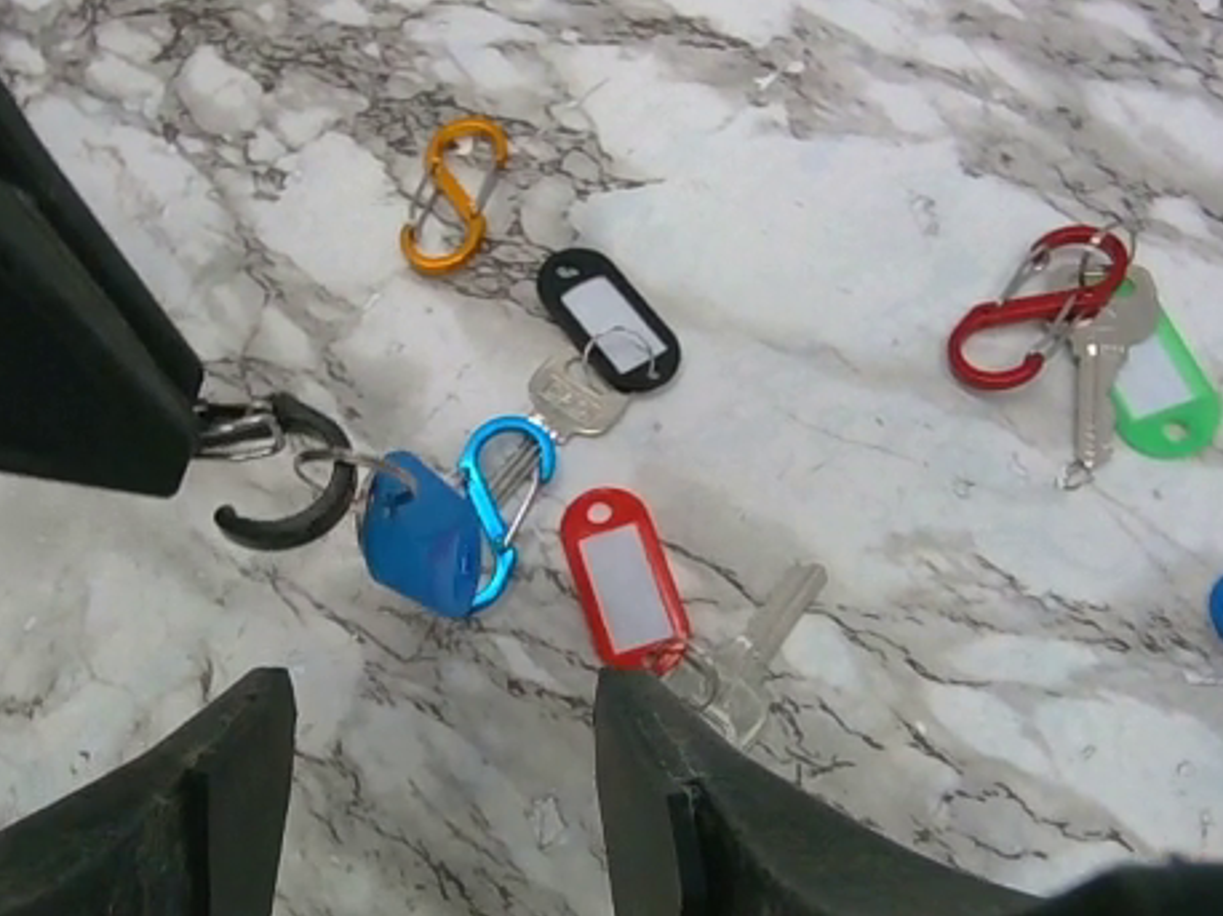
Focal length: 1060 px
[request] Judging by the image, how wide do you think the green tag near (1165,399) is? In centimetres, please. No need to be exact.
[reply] 2
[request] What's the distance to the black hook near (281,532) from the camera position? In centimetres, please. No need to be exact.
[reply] 14
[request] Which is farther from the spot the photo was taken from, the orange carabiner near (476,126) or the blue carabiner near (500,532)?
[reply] orange carabiner
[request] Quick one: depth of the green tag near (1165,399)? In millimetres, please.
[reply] 242
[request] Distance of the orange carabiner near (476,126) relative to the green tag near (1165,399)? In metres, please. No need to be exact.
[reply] 0.19
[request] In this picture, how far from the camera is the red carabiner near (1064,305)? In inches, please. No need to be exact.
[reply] 10
